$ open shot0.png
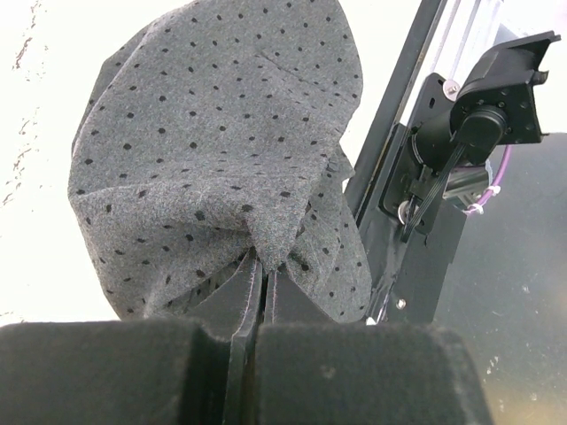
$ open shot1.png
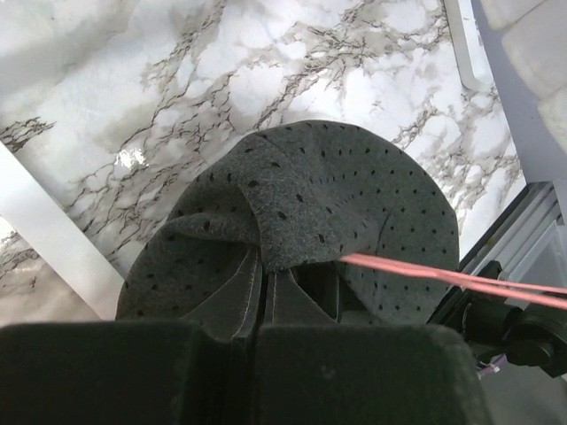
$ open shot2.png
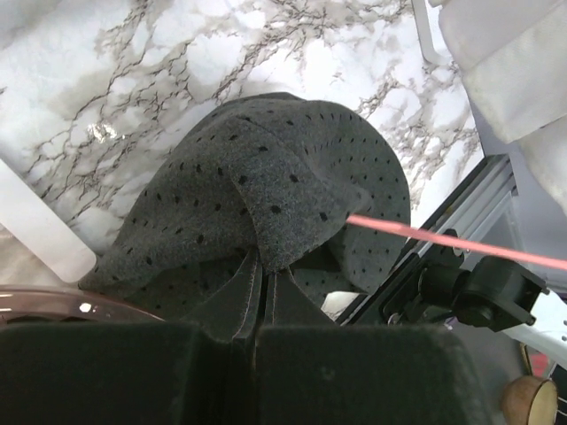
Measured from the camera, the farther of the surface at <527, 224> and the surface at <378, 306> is the surface at <527, 224>.
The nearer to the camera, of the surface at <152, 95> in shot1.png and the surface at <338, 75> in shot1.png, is the surface at <152, 95> in shot1.png.
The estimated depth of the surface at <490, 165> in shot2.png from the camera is 636 mm.
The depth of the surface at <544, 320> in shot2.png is 399 mm.
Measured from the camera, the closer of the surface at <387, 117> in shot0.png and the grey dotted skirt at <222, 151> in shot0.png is the grey dotted skirt at <222, 151> in shot0.png.
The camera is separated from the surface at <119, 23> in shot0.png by 309 mm.
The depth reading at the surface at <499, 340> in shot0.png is 407 mm.
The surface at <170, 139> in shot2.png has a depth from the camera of 316 mm.
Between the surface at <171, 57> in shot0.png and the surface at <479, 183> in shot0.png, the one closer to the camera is the surface at <171, 57> in shot0.png.
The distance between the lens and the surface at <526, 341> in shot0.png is 422 mm.
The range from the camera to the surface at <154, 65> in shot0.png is 203 mm.
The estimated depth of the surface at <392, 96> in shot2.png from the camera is 472 mm.
